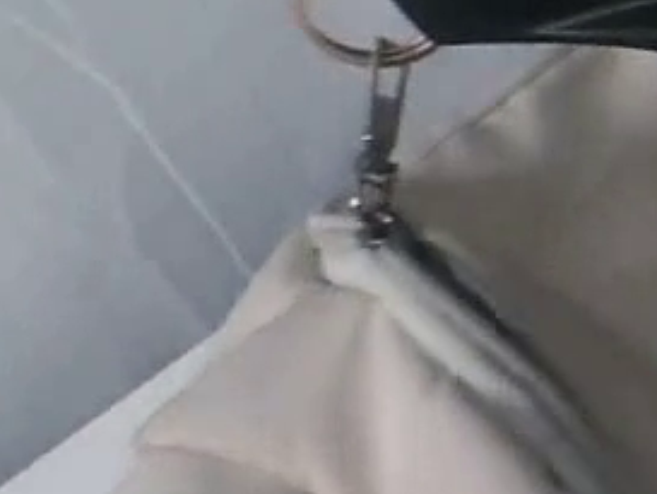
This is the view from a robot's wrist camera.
Operator: Distance of pixel <44, 415> from the lens?
Robot: 574 millimeters
Operator: Estimate the real-world distance between pixel <133, 32> and pixel <44, 415>.
Robot: 188 millimeters
Operator: Along the viewing direction, how far away is pixel <138, 100>?
Robot: 525 millimeters
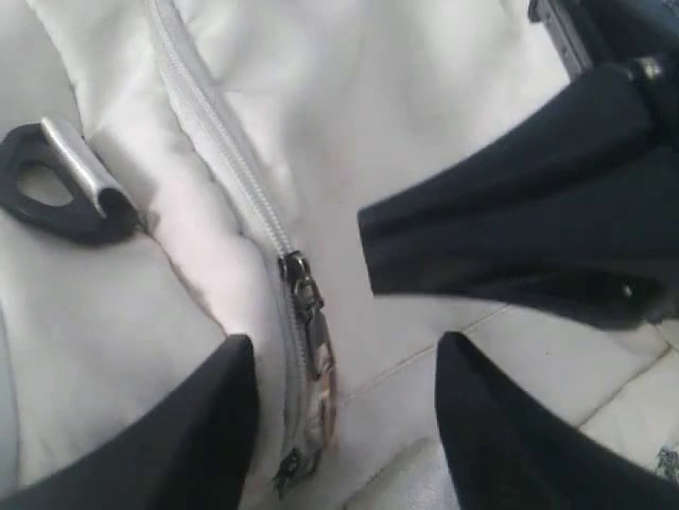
Operator: Distance of pixel <459, 424> from the lens?
Robot: 100 millimeters
Operator: Estimate the real-world distance between pixel <241, 468> and pixel <203, 494>.
Robot: 26 millimeters
Operator: Along the viewing direction, how far away is pixel <72, 480>?
Robot: 65 millimeters
